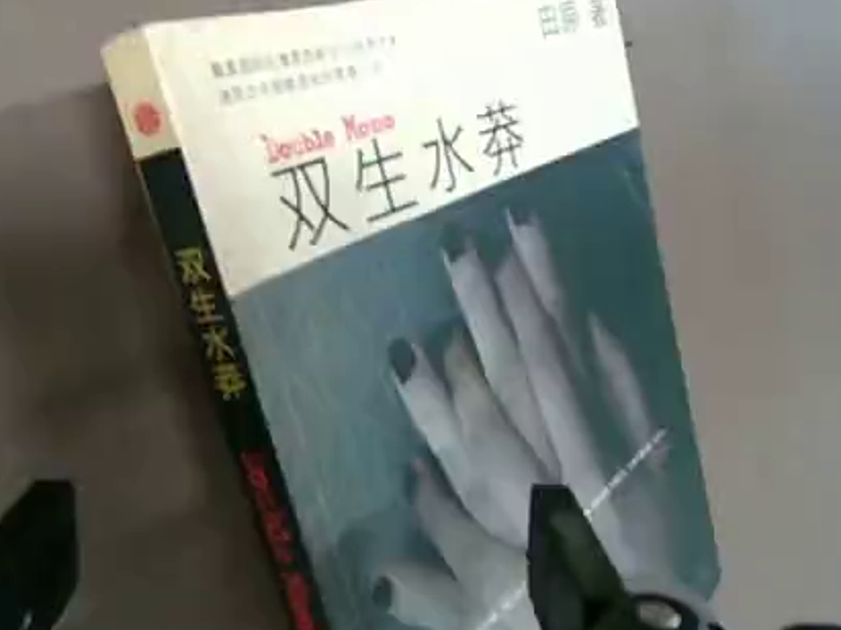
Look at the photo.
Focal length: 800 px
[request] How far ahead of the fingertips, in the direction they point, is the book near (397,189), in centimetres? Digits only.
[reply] 2.9
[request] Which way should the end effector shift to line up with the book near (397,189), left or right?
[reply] right
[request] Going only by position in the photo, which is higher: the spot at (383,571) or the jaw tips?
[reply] the jaw tips
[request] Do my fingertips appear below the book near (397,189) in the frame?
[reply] yes
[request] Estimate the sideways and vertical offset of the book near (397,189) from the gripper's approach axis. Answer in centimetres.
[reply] 1.9 right / 5.9 up
